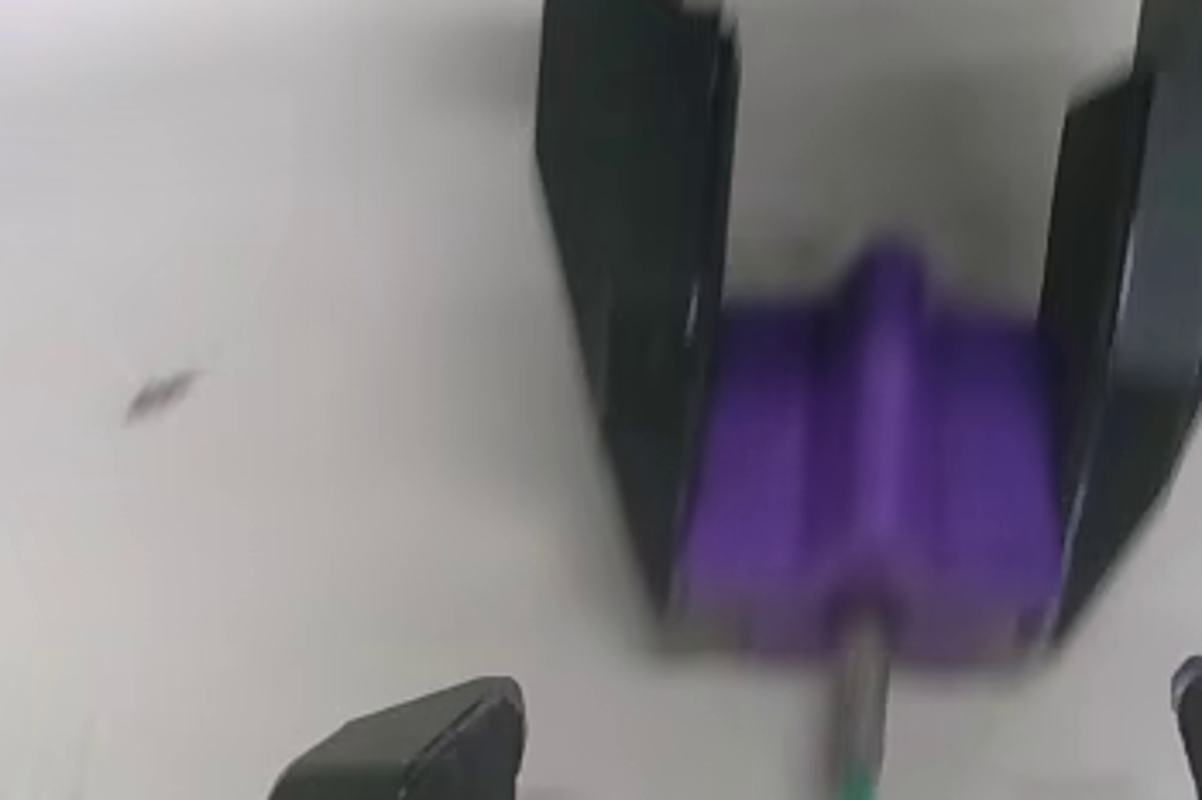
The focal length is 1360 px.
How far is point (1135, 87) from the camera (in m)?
0.106
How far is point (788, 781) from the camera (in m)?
0.124
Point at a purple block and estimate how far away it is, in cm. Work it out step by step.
Location: (880, 424)
Edges: (868, 609), (891, 249)
Size in the image = √((891 - 868)² + (609 - 249)²) = 361 px
Actual size ≈ 3.1 cm
Distance from the camera = focal length · actual size / size in the image = 1360 · 3.1 / 361 = 11.7 cm
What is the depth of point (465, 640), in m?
0.131
